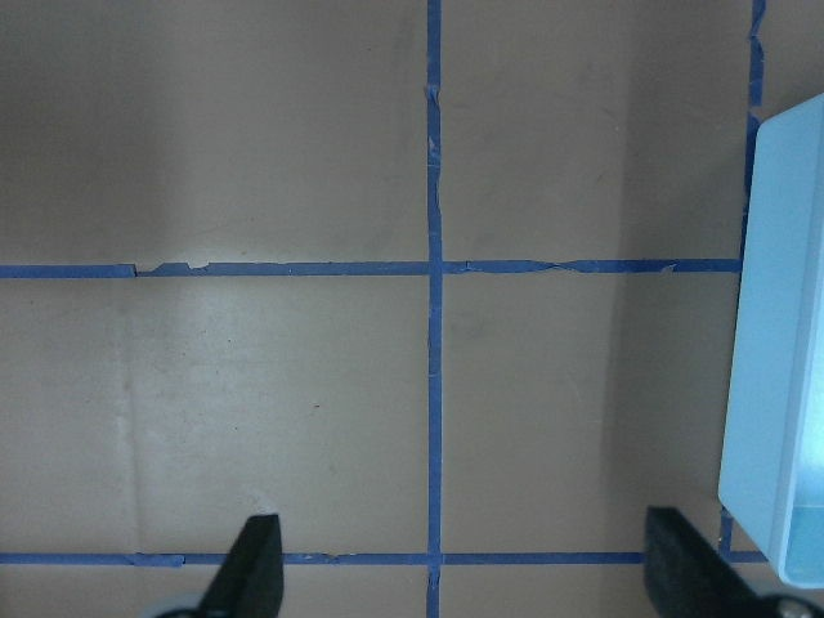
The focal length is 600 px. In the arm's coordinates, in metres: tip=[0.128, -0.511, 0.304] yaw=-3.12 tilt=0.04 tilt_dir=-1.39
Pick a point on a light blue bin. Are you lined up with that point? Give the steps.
Light blue bin: at (770, 489)
Where the gripper would land: (434, 356)
Offset right in the picture ≈ 0.220 m
Offset up in the picture ≈ -0.084 m
Picture right, in the arm's axes = (cos(yaw), sin(yaw)) = (cos(-3.12), sin(-3.12)) = (-1.000, -0.022)
Picture up, in the arm's axes = (-sin(yaw), cos(yaw)) = (0.022, -1.000)
Move = offset right · picture right + offset up · picture up = 0.220 · (-1.000, -0.022) + (-0.084) · (0.022, -1.000) = (-0.222, 0.079) m
Goal = tip + move = (0.128, -0.511) + (-0.222, 0.079) = (-0.094, -0.432) m
Length of the move = √((-0.222)² + 0.079²) = 0.236 m
Lined up (within 0.02 m)? 0.236 ≥ 0.02, so no
